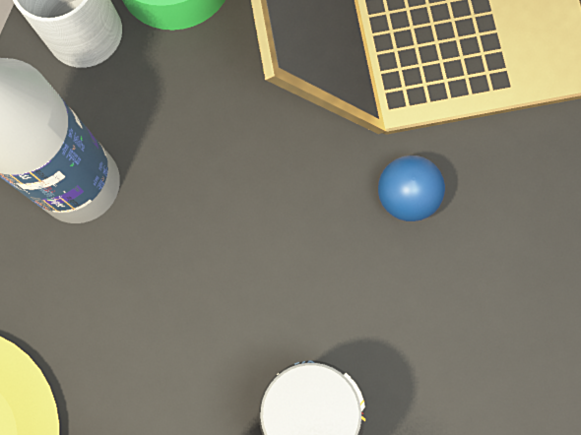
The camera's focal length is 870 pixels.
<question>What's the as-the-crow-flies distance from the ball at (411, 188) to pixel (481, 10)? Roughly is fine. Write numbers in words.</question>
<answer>Eight inches.</answer>
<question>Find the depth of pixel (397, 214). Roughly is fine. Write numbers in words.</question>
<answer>Twenty-nine inches.</answer>
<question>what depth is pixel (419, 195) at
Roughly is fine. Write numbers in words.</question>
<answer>Twenty-eight inches.</answer>
